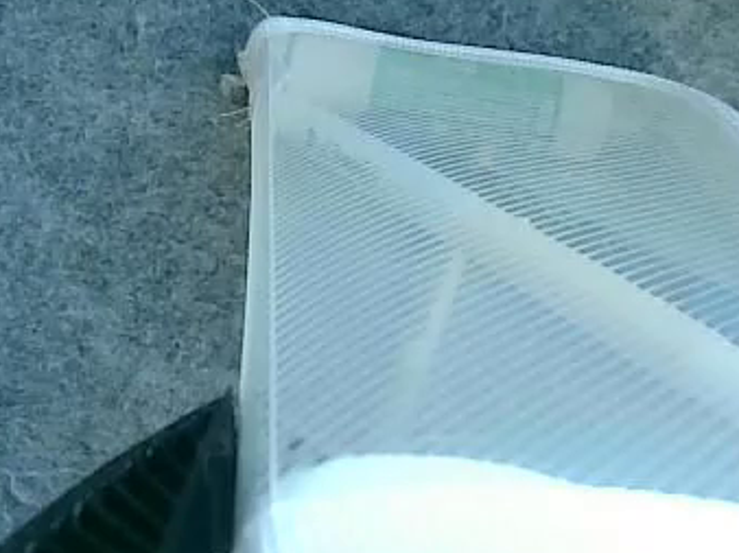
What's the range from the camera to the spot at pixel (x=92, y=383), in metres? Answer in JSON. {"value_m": 0.26}
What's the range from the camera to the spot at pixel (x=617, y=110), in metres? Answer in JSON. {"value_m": 0.27}
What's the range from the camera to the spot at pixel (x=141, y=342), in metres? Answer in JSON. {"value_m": 0.26}
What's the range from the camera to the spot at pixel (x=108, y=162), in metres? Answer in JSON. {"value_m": 0.26}
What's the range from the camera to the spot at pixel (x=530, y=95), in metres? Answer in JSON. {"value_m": 0.27}
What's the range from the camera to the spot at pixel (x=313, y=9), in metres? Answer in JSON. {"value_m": 0.27}
